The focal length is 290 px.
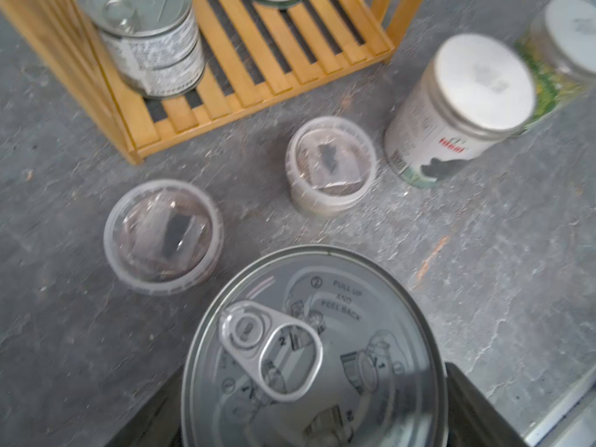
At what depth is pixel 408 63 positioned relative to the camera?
33.8cm

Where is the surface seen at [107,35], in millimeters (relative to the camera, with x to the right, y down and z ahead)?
(-130, -121, 206)

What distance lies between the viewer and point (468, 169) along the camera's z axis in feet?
1.006

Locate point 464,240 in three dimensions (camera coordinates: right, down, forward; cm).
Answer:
(16.6, 1.6, 28.3)

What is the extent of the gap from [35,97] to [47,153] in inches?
2.15

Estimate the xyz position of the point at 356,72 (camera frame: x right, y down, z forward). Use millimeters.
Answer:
(67, -160, 324)

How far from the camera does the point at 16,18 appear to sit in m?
0.134

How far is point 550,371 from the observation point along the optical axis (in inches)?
10.16

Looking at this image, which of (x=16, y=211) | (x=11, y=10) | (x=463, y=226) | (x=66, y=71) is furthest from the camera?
(x=463, y=226)

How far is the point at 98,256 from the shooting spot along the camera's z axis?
240 mm

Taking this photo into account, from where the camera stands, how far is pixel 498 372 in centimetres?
25.1

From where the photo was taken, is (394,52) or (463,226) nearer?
(463,226)

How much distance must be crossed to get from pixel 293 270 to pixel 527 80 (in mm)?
251

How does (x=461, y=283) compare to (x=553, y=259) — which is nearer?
(x=461, y=283)

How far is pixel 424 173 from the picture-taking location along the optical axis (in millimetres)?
268

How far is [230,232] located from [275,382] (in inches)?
7.21

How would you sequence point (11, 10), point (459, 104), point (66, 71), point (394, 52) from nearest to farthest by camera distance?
point (11, 10) < point (66, 71) < point (459, 104) < point (394, 52)

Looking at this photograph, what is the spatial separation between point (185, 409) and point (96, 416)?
186 millimetres

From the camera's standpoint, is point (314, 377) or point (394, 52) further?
point (394, 52)

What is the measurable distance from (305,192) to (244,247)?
0.080m

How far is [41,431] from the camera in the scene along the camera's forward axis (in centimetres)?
20.6

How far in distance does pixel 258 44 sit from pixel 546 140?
34.8 centimetres

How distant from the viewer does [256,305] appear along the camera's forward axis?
0.298 feet
